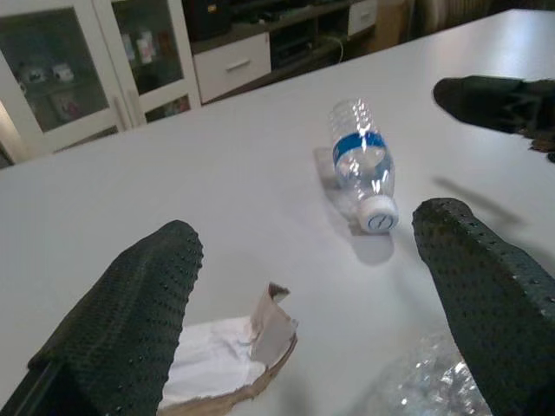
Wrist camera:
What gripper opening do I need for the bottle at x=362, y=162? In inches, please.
2 in
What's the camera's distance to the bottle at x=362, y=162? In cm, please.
31 cm
